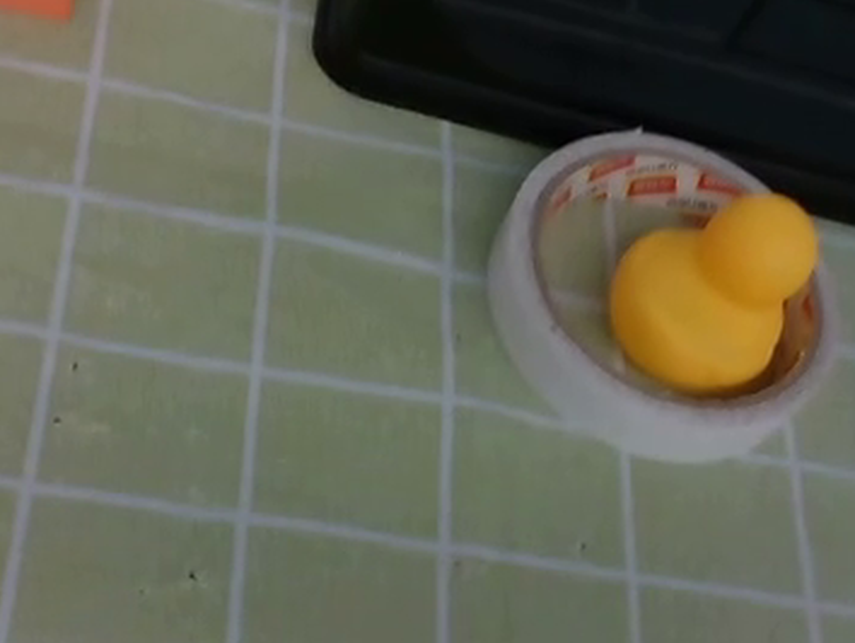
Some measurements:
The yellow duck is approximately 45 millimeters in width.
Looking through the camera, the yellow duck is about 393 millimeters away.
